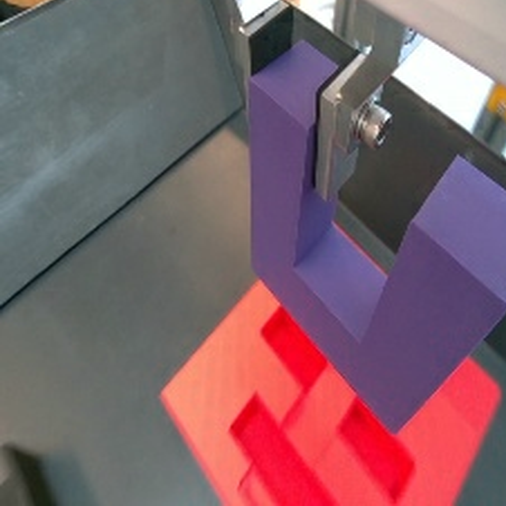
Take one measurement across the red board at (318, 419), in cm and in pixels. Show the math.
Physical size ≈ 26.7 cm
Edges: (179, 370), (466, 473)
Apparent size = √((466 - 179)² + (473 - 370)²) = 305 px
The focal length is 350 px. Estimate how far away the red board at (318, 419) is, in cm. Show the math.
Distance from the camera = focal length × physical size / apparent size = 350 × 26.7 / 305 = 30.6 cm
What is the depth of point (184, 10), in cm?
52.8
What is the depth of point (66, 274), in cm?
44.0
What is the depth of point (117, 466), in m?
0.346
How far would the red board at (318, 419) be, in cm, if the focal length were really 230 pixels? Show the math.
Distance from the camera = focal length × physical size / apparent size = 230 × 26.7 / 305 = 20.1 cm
